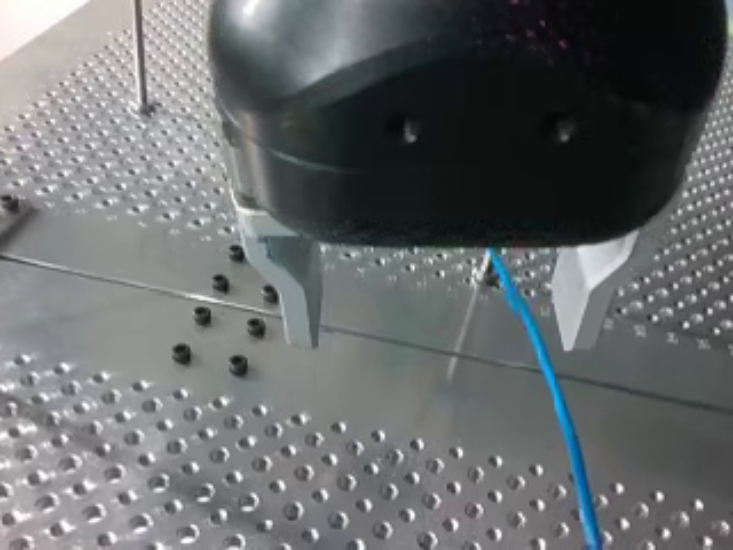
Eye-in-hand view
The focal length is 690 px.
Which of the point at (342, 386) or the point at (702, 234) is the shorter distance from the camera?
The point at (342, 386).
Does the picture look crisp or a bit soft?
It looks a bit soft and blurry, with fine details smeared.
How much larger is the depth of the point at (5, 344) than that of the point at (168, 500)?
Around 5.6 cm.
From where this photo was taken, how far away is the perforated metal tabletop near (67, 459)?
Around 31.3 cm.
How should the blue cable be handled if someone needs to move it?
Grip it gently and guide it without yanking or bending it sharply.
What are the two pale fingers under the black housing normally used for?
Gripping and holding objects
